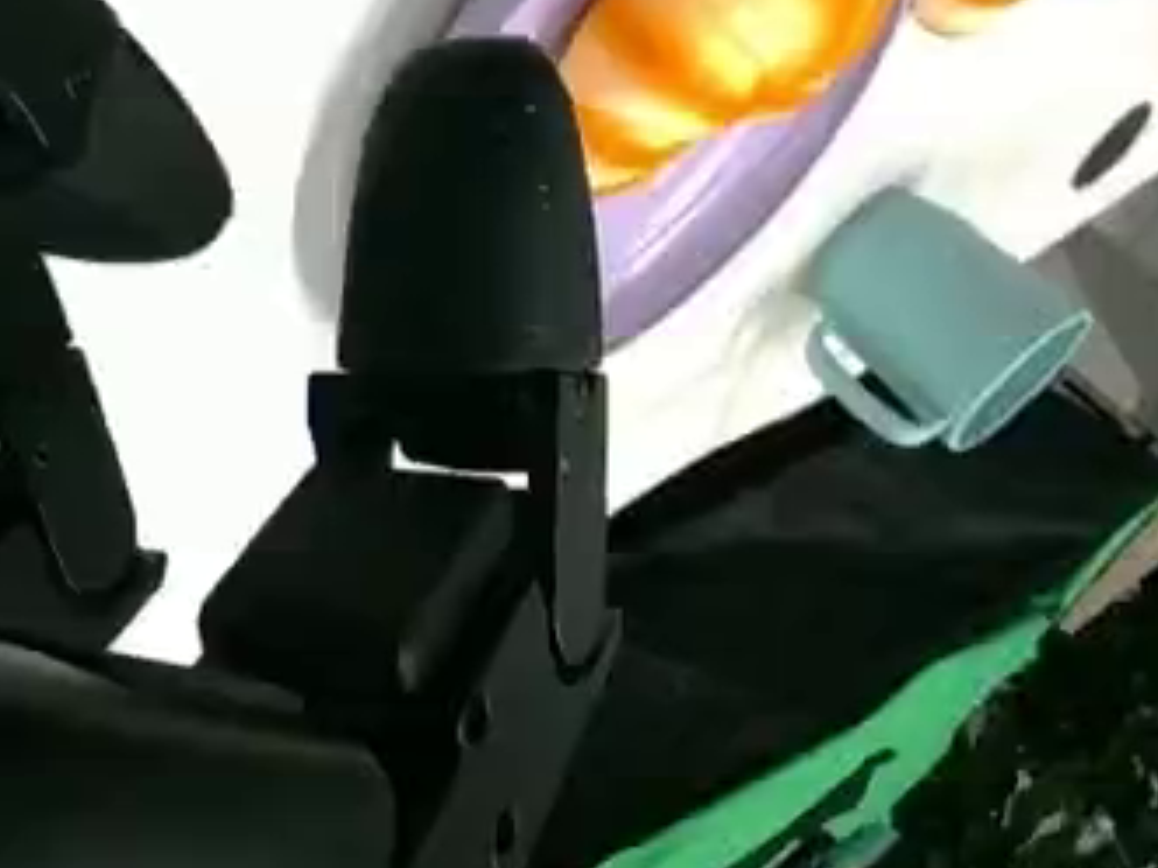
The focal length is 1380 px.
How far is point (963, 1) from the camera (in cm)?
44.5
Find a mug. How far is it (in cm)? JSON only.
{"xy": [942, 316], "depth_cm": 55.5}
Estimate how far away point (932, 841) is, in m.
4.162
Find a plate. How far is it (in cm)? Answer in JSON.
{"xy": [669, 239], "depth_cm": 45.9}
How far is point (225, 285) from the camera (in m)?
0.352
